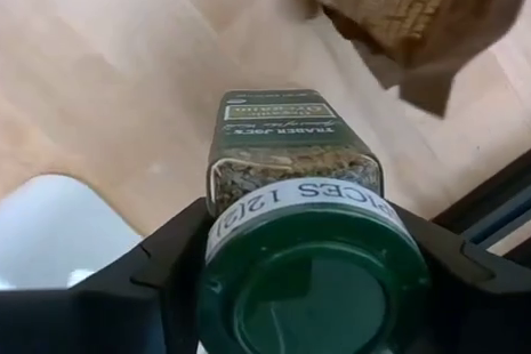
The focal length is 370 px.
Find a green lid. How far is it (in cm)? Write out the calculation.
Location: (314, 284)
Edge pixels: (207, 266), (424, 266)
Span in pixels = 424 - 207 = 217 px
Physical span ≈ 4.0 cm
Distance from the camera = focal length * physical span / span in pixels = 370 * 4.0 / 217 = 6.8 cm
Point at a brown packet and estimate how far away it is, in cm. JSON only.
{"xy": [421, 0], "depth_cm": 7.0}
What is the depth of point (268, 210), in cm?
6.8
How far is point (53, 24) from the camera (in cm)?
15.9
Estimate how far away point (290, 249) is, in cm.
6.6
